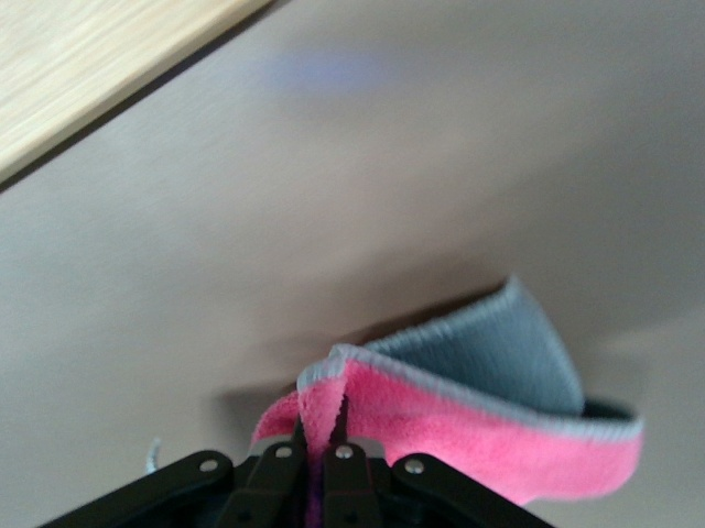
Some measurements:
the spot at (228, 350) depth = 18.3 cm.
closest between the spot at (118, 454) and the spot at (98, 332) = The spot at (98, 332).
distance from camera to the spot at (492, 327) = 17.0 cm.
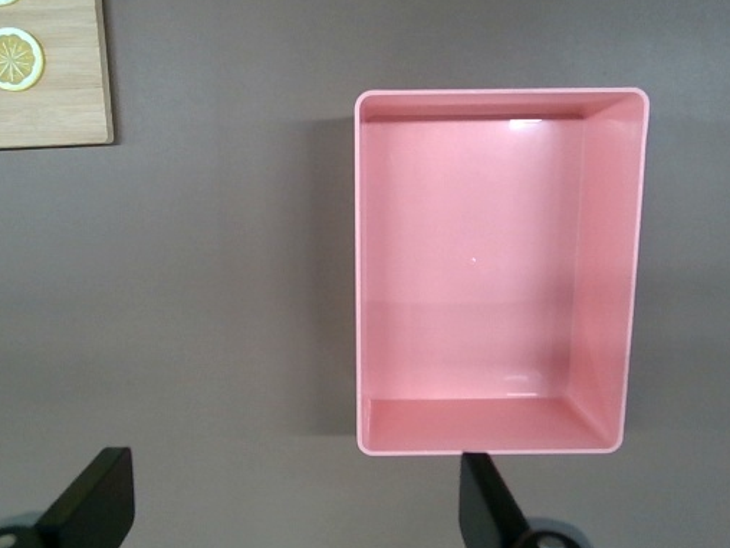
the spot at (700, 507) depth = 63.8 cm.
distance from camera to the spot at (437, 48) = 53.8 cm.
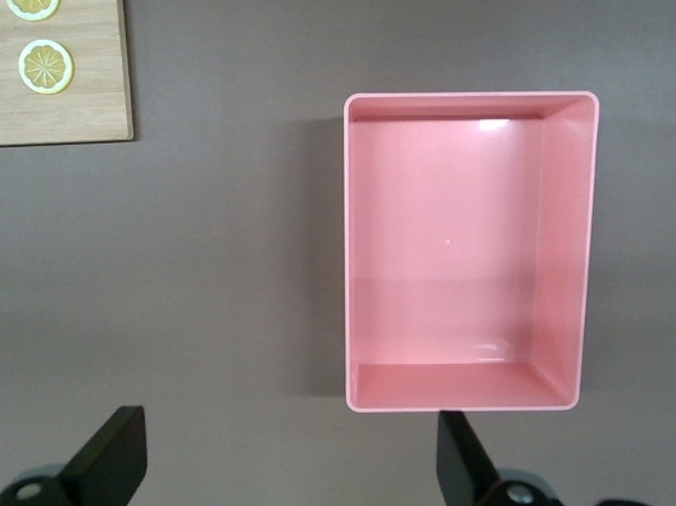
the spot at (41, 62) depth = 53.8 cm.
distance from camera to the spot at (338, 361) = 61.4 cm.
